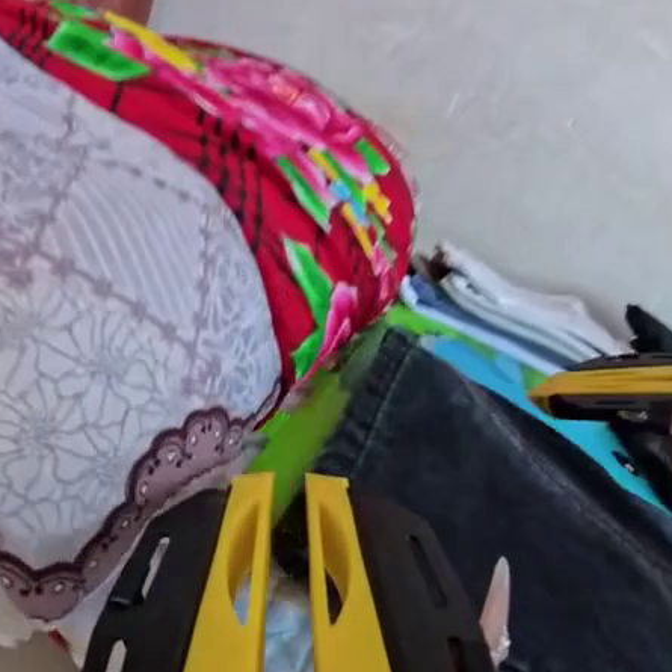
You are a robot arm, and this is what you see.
What's the depth of pixel [399, 618] in this frame?
Answer: 6.7 cm
At what distance from the camera does pixel [459, 284] appear?
Answer: 68.1 cm
which of pixel [502, 373] and pixel [150, 622] does the camera see from farther away
Answer: pixel [502, 373]
In terms of depth, which comes first from the camera: pixel [50, 468] or pixel [301, 343]?
Answer: pixel [50, 468]
Measure how far pixel [459, 284] and pixel [44, 576] are from each other.
Answer: 66.5 cm
Distance of pixel [44, 576] from camera < 7 cm? Write 1 for yes and 0 for no.
Answer: 0
